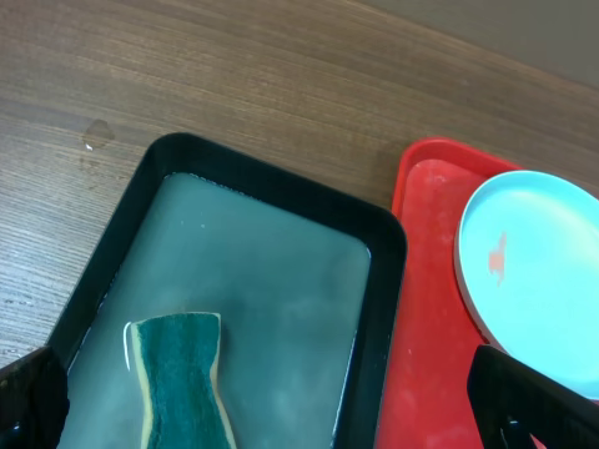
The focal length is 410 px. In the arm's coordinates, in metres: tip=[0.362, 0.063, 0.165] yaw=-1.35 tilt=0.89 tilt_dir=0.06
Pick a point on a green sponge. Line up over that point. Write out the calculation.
Green sponge: pixel (180, 373)
Where the gripper would land: (213, 389)
Offset right in the image ≈ -0.019 m
Offset up in the image ≈ 0.008 m
Image right, in the arm's axes = (cos(yaw), sin(yaw)) = (cos(-1.35), sin(-1.35)) = (0.219, -0.976)
Image up, in the arm's axes = (-sin(yaw), cos(yaw)) = (0.976, 0.219)
Move = offset right × image right + offset up × image up = -0.019 × (0.219, -0.976) + 0.008 × (0.976, 0.219) = (0.004, 0.020) m
Target = tip + move = (0.362, 0.063) + (0.004, 0.020) = (0.366, 0.083) m
Distance to move = √(0.004² + 0.020²) = 0.02040 m
Lined up already (within 0.02 m)? 0.02040 ≥ 0.02, so no
